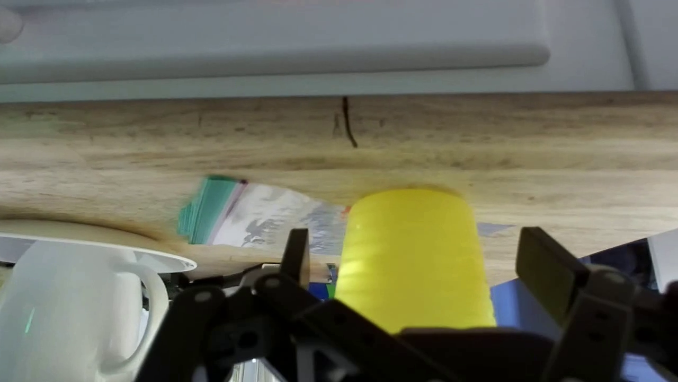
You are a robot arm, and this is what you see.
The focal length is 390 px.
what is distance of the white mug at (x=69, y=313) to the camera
Estimated at 243 mm.
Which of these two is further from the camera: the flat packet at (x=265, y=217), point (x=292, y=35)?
The flat packet at (x=265, y=217), by depth.
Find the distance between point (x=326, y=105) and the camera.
Approximately 131 mm.
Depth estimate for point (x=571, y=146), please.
Point (x=571, y=146) sits about 131 mm away.
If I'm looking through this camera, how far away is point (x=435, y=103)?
129 mm.
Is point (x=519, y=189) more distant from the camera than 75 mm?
yes
